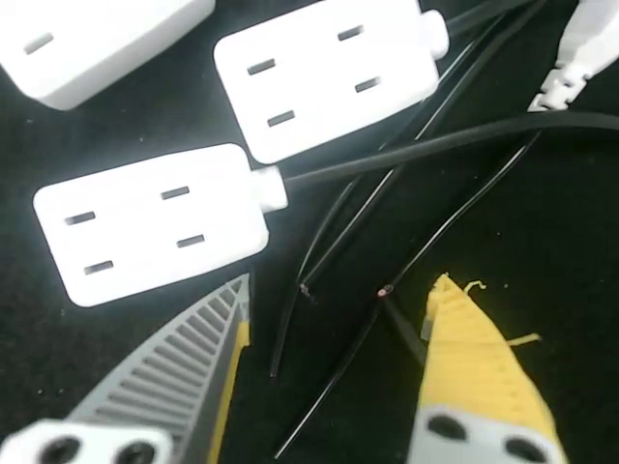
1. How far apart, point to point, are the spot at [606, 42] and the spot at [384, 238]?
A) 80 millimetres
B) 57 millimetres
A)
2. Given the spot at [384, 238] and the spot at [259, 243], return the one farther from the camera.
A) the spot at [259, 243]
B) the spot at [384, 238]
B)
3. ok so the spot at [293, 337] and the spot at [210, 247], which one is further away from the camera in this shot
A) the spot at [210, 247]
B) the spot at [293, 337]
B)
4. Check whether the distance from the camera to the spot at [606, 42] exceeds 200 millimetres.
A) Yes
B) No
B)
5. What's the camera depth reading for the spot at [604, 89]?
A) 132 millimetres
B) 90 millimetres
A)
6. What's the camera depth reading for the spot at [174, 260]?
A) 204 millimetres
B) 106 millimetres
B)
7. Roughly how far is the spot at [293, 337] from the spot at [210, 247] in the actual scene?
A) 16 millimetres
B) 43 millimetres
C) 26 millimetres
B)
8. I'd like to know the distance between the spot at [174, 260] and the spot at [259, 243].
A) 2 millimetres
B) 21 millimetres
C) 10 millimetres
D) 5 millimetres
B)
